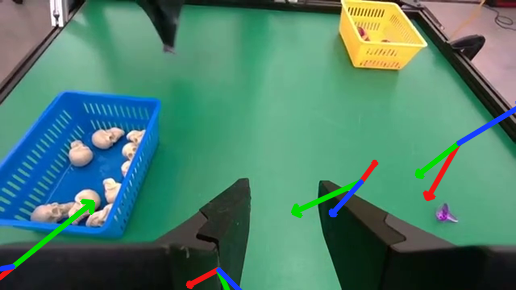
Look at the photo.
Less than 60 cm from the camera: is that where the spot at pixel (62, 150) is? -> yes
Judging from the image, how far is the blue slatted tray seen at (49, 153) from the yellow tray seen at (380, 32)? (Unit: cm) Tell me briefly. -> 58.4 cm or so.
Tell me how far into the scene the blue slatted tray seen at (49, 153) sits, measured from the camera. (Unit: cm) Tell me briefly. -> Close to 26.5 cm.
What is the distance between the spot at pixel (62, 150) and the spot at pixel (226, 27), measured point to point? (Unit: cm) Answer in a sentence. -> I get 36.2 cm.
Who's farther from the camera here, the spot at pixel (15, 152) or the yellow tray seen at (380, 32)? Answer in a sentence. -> The yellow tray seen at (380, 32) is the farther one.
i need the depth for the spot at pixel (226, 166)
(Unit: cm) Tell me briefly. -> About 31.2 cm.
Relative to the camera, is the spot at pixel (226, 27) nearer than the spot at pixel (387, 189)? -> no
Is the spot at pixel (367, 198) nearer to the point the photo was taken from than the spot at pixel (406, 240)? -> no
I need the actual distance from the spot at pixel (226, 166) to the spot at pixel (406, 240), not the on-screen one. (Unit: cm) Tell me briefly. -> About 26.4 cm apart.
